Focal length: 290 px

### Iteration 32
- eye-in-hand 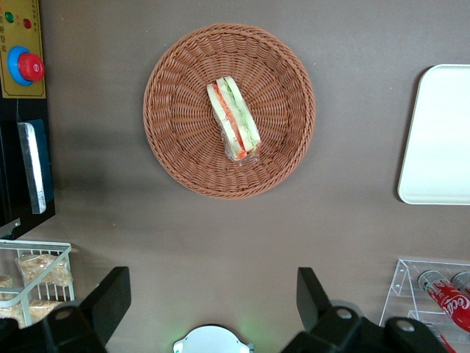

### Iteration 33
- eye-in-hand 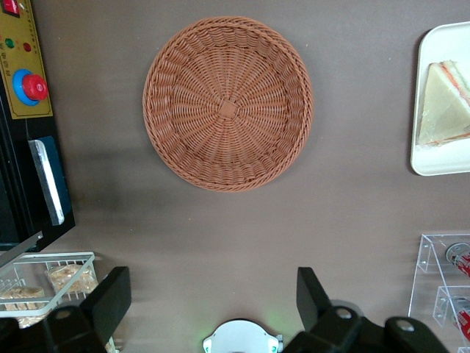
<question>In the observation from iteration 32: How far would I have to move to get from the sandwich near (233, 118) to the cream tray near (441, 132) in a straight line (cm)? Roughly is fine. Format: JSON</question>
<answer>{"value_cm": 40}</answer>
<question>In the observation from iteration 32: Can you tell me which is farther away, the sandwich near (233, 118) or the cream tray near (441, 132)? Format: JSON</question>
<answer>{"value": "cream tray"}</answer>
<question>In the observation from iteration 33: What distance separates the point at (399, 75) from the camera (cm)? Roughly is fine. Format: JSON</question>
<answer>{"value_cm": 51}</answer>
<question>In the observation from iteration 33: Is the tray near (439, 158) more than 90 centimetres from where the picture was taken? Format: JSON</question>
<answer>{"value": false}</answer>
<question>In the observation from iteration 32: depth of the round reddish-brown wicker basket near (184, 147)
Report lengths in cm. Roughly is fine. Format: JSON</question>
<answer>{"value_cm": 55}</answer>
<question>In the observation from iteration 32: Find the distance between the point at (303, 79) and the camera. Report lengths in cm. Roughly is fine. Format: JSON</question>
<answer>{"value_cm": 46}</answer>
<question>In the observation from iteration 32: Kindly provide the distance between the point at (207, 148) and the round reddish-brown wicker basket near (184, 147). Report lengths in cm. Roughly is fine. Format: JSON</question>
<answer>{"value_cm": 4}</answer>
